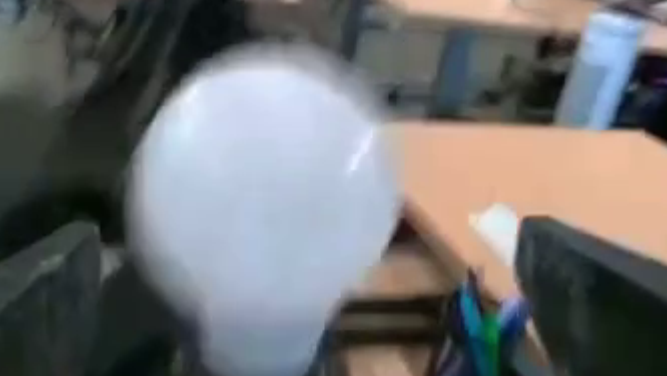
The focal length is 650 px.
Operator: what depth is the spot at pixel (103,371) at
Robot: Roughly 9.0 inches.
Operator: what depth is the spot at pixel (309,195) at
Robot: Roughly 5.6 inches.
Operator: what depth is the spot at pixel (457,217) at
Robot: Roughly 38.4 inches.
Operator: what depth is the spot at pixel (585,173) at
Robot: Roughly 48.6 inches.
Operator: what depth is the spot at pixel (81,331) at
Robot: Roughly 3.7 inches.
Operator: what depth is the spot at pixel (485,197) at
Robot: Roughly 41.6 inches.
